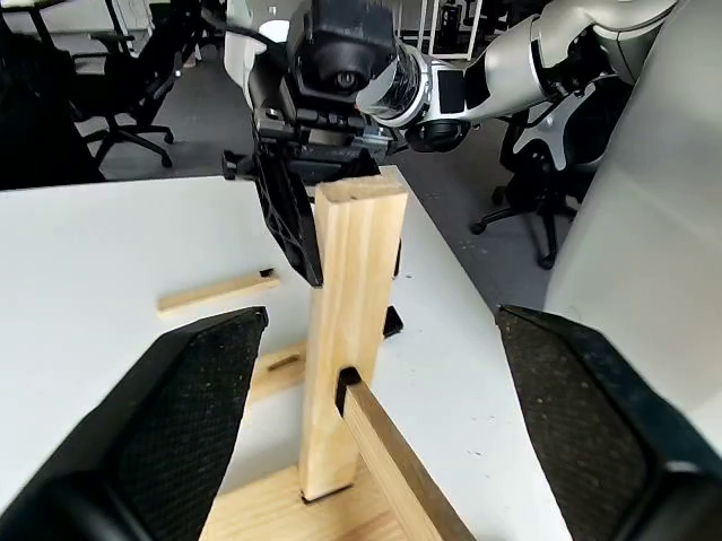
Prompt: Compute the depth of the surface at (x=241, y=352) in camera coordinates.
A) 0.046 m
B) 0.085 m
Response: B

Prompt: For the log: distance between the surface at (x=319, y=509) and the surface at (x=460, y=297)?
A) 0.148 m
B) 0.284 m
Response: B

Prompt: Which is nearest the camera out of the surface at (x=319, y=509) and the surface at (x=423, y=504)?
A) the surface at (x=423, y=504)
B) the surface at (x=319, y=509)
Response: A

